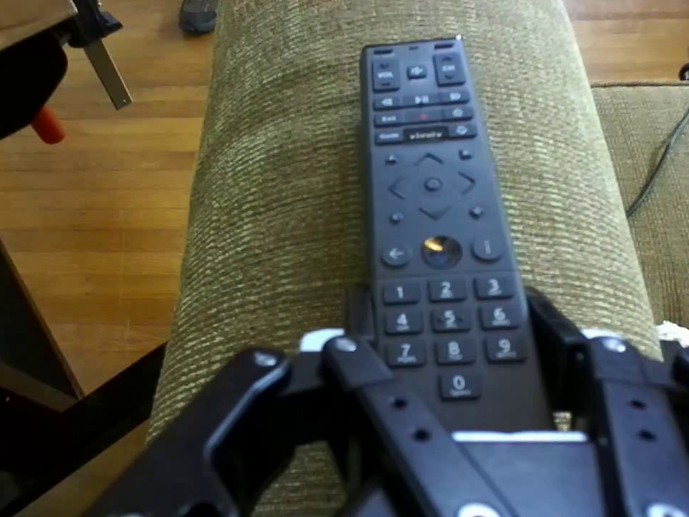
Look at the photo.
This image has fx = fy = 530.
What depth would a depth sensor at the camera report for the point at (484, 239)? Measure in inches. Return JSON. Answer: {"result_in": 6.5}
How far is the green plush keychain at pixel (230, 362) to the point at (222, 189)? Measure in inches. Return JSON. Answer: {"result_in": null}
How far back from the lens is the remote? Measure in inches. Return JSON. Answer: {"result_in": 7.2}
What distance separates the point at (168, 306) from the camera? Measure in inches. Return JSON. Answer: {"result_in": 39.1}
